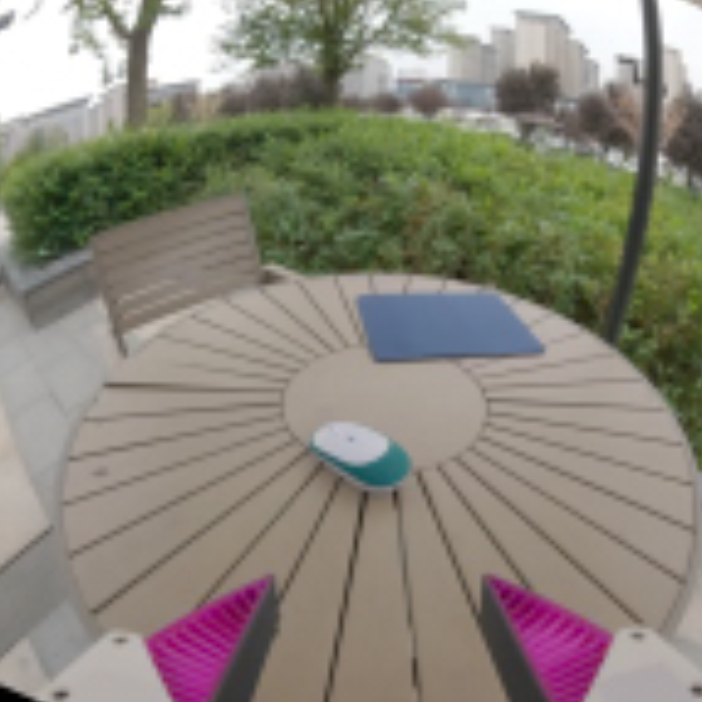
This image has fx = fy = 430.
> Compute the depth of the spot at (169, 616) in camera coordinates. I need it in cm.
About 26.3 centimeters
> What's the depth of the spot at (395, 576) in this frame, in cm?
About 30.0 centimeters
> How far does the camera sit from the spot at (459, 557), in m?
About 0.314 meters
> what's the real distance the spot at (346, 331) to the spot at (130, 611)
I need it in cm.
About 47.1 centimeters
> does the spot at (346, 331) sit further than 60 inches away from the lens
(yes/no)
No
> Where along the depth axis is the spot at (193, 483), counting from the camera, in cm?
About 38.6 centimeters
